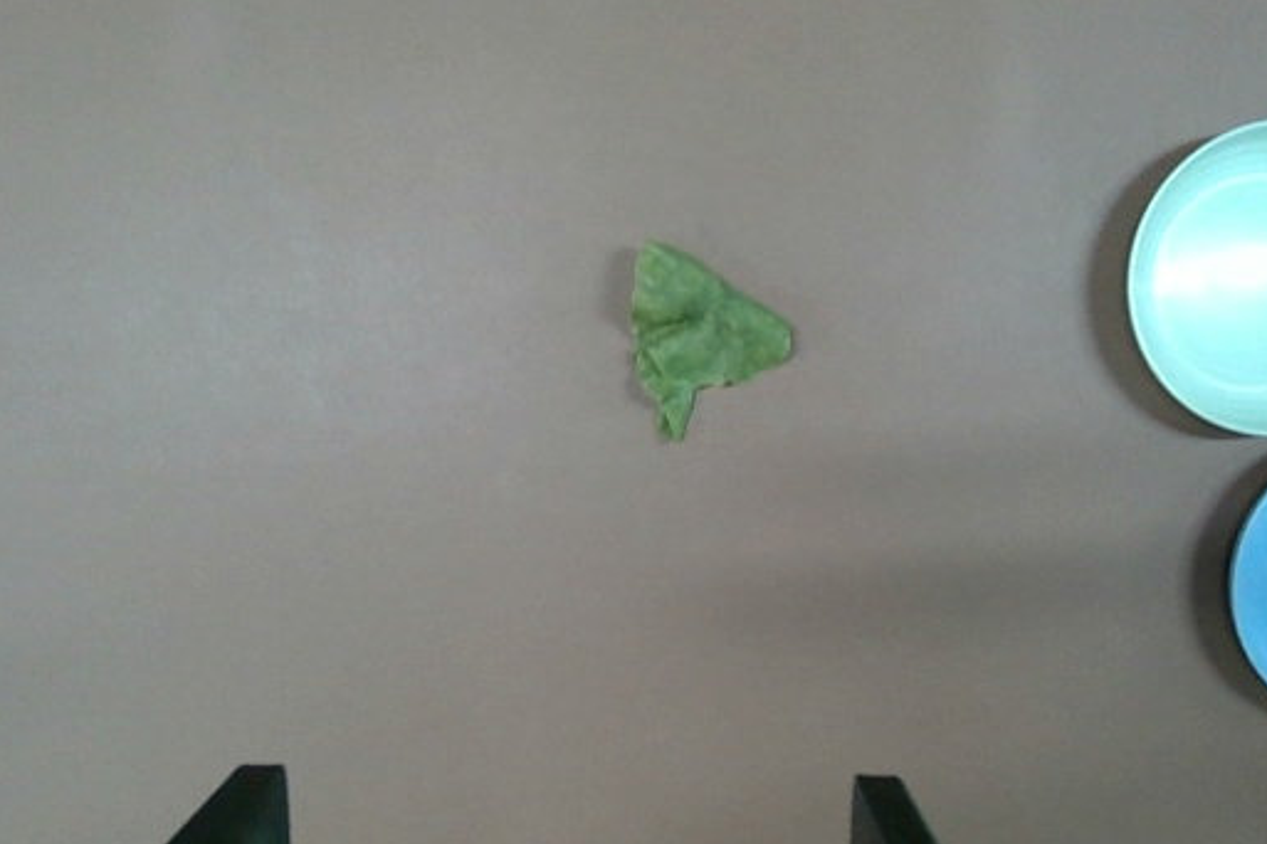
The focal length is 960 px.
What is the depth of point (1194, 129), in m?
0.616
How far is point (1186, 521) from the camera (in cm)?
63.7
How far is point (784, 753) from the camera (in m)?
0.644
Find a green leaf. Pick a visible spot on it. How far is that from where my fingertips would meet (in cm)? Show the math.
Where the fingertips would meet: pixel (572, 821), depth ~ 16.4 cm
Green leaf: pixel (705, 336), depth ~ 60.6 cm
Forward = object depth - fingertip depth = 60.6 - 16.4 = 44.2 cm
Right of the fingertips ~ 5.6 cm
Down from the fingertips ~ -14.0 cm
Distance = sqrt(forward**2 + right**2 + down**2) = sqrt(44.2**2 + 5.6**2 + (-14.0)**2) = 46.7 cm
